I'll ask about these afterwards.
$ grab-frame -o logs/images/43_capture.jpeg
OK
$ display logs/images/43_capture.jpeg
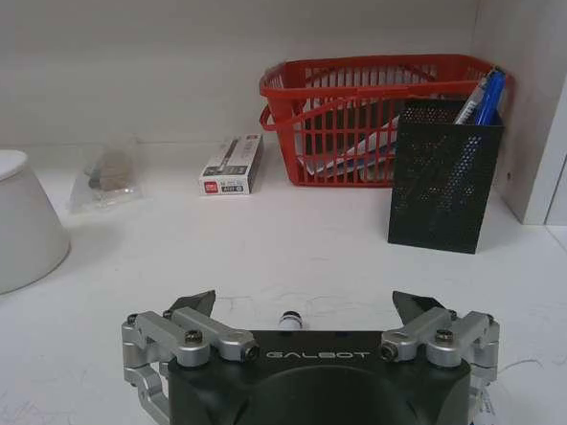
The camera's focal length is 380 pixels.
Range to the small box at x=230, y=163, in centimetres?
45.4

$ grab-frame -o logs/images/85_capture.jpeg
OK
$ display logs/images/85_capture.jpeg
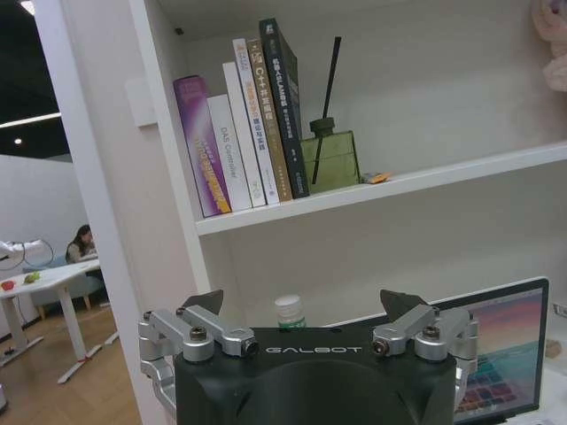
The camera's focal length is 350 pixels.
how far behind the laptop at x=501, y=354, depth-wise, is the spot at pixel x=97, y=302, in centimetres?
430.6

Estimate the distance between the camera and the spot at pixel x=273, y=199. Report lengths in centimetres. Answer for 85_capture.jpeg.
51.0

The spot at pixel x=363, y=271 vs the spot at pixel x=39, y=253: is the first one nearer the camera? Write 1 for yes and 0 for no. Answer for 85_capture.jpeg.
1

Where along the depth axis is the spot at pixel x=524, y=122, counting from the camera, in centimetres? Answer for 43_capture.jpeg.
33.5

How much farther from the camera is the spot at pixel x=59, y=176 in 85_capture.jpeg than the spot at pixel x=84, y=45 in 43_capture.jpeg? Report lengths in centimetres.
451.4

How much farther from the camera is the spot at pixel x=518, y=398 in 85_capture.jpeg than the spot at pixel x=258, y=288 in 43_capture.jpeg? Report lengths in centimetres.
15.1

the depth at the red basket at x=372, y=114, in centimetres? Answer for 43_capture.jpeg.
36.2

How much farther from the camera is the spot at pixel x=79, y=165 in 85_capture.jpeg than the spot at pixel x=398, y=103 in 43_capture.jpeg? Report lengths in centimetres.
32.8

